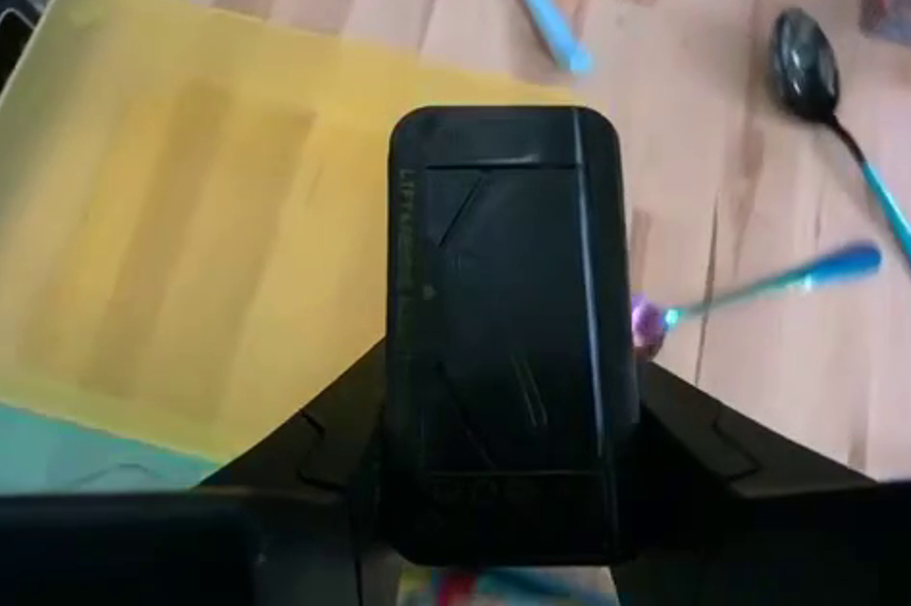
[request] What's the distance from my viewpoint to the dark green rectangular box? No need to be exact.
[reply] 8 cm.
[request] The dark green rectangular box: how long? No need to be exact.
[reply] 6 cm.
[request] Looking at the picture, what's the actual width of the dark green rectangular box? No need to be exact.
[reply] 3 cm.
